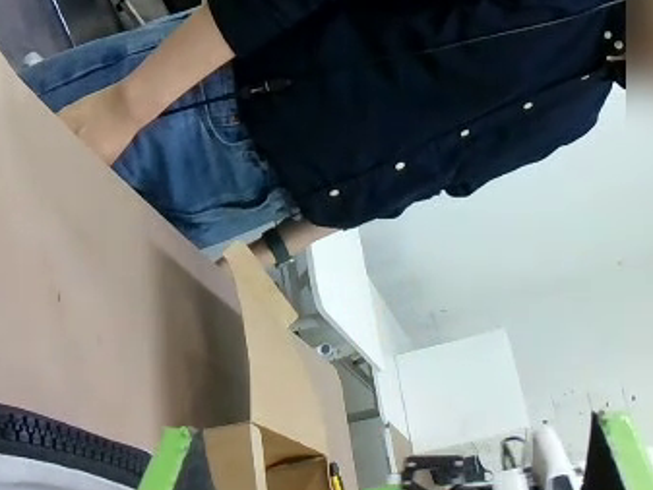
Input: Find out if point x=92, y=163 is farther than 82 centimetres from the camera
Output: nope
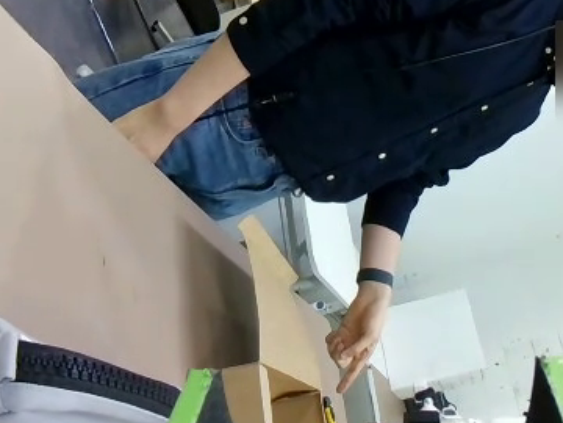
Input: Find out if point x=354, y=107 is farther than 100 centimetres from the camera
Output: nope
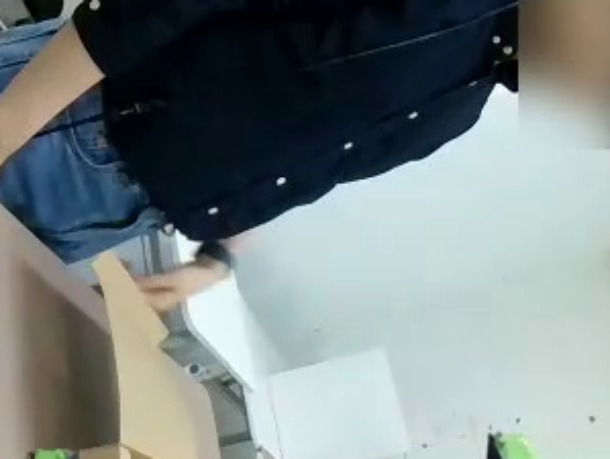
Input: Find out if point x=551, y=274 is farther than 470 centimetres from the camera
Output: nope
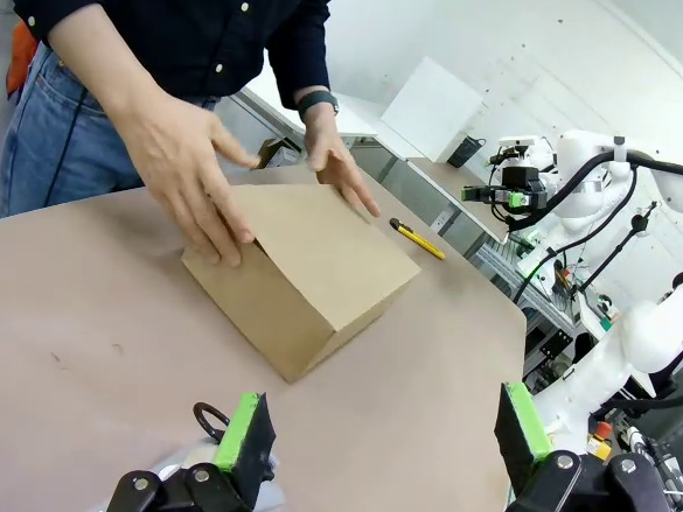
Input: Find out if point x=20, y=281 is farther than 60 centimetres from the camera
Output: nope
